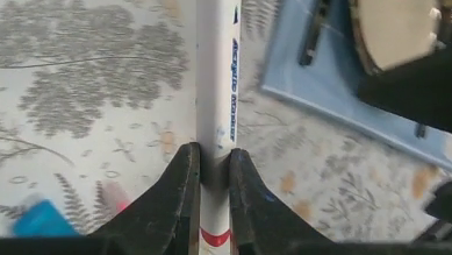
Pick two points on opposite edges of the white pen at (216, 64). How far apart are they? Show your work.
Physical span: about 1.1 cm
Opposite edges: (196, 64), (237, 64)
Span in the image = 237 - 196 = 41 px
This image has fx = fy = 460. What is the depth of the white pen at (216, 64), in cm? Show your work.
Depth = focal length * physical span / span in the image = 460 * 1.1 / 41 = 12.3 cm
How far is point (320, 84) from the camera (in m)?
0.42
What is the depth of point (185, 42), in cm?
33.3
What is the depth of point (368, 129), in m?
0.46
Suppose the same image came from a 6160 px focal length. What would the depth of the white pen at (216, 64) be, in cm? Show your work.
Depth = focal length * physical span / span in the image = 6160 * 1.1 / 41 = 165.3 cm
